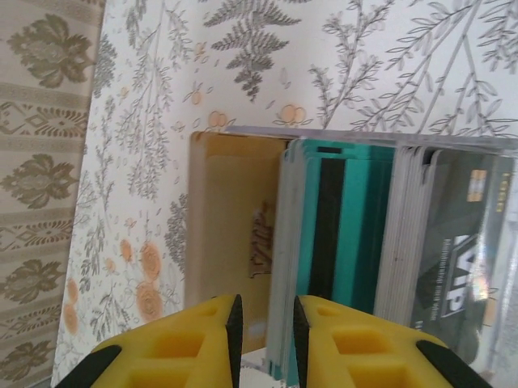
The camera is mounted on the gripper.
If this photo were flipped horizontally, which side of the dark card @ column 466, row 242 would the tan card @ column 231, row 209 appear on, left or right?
right
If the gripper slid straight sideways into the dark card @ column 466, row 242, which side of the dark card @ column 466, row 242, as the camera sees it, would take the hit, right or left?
left
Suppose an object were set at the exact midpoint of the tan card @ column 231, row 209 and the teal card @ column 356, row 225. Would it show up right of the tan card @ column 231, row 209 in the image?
yes
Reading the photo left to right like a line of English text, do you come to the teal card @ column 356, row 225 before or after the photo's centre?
after
